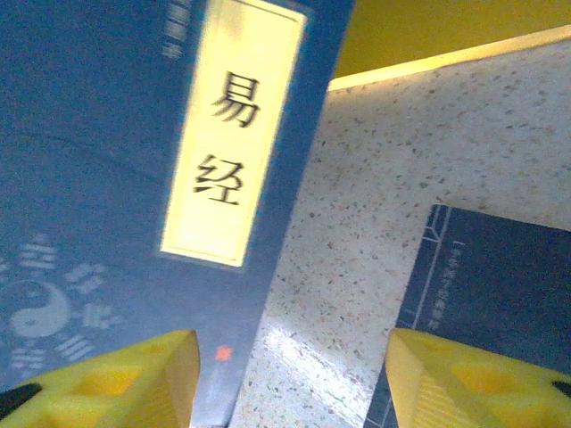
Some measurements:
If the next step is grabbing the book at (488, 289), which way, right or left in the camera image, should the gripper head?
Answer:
right
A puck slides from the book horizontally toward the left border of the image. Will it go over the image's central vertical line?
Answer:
yes
